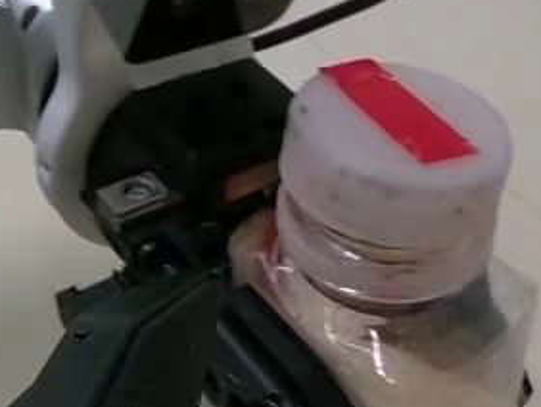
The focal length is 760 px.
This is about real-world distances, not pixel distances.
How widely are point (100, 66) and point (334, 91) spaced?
0.064m

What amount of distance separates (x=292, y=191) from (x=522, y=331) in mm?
50

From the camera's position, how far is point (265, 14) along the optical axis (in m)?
0.170

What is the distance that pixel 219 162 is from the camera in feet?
0.531

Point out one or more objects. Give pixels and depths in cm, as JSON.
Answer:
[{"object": "white cap", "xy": [392, 154], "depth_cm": 11.3}]

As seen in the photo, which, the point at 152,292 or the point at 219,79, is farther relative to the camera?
the point at 219,79

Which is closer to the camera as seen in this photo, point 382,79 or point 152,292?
point 152,292

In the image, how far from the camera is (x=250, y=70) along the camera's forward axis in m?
0.187

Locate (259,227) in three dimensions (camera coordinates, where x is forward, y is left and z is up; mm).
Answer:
(157, 2, -5)

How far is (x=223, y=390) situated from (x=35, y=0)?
0.392 ft

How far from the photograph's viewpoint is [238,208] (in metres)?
0.167

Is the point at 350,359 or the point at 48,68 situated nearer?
the point at 350,359

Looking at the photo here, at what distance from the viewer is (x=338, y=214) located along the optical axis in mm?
116

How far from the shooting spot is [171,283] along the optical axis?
9.6cm

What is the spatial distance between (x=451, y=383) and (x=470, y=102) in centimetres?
4.7

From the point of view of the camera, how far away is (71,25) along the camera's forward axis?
165 millimetres

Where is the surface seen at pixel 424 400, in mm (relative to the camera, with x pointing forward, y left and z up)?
(124, -26, -33)

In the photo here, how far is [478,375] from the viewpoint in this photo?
126 mm
